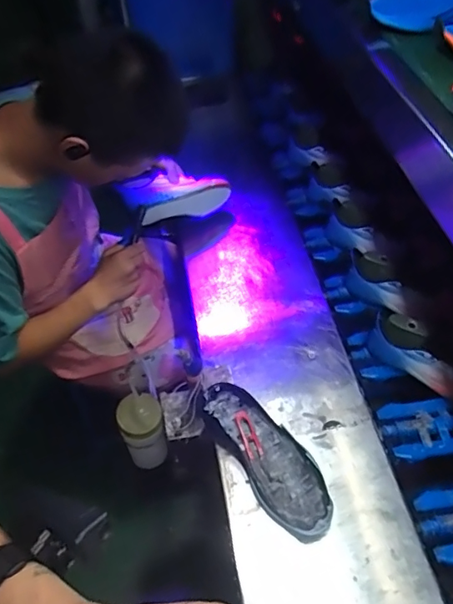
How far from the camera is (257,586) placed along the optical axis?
2.075 feet

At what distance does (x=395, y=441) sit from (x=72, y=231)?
26.55 inches

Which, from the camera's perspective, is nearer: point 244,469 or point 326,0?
point 244,469

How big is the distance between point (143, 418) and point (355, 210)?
57.4 cm

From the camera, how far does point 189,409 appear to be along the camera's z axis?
0.822 m

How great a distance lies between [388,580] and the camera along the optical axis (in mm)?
629

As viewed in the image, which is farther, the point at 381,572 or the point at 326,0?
the point at 326,0

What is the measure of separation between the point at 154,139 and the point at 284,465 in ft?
1.660

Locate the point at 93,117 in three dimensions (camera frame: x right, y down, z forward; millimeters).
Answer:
(-190, -261, 706)

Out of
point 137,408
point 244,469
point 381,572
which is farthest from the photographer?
point 137,408

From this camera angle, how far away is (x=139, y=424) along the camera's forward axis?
31.86 inches

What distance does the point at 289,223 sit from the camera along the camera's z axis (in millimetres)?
1037

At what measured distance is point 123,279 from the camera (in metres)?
0.841

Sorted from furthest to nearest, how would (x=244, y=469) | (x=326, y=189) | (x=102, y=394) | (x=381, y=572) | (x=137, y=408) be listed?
(x=102, y=394), (x=326, y=189), (x=137, y=408), (x=244, y=469), (x=381, y=572)

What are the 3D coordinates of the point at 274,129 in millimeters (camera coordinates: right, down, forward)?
(122, -445, 1301)

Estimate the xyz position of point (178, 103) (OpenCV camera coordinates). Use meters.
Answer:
(-0.070, -0.285, 0.719)

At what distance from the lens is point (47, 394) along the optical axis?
1.703m

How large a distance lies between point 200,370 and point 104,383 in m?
0.371

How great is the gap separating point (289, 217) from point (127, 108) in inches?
17.75

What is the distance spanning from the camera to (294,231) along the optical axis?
1.023m

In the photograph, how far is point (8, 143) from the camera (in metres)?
0.739

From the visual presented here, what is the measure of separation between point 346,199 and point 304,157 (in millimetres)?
199

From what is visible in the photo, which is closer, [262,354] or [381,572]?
[381,572]
